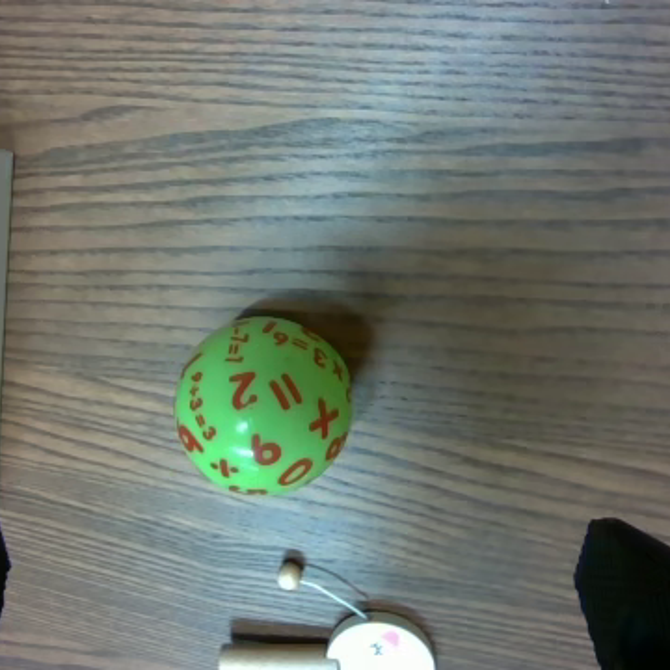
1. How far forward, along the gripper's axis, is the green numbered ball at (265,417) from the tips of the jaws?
3.7in
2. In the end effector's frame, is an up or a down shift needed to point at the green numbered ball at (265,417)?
down
